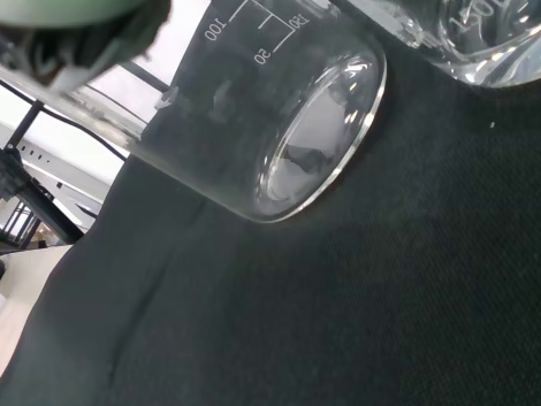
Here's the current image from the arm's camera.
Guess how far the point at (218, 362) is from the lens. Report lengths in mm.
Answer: From where the picture was taken, the point at (218, 362) is about 182 mm away.
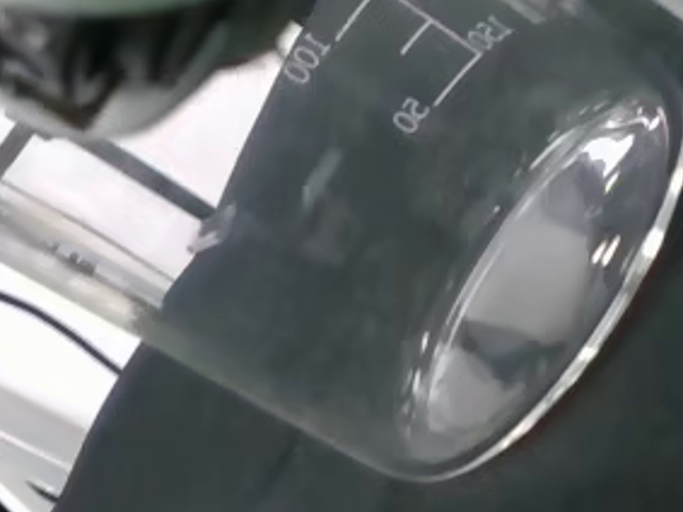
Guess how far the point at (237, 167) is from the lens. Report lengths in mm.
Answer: From where the picture was taken, the point at (237, 167) is about 195 mm away.
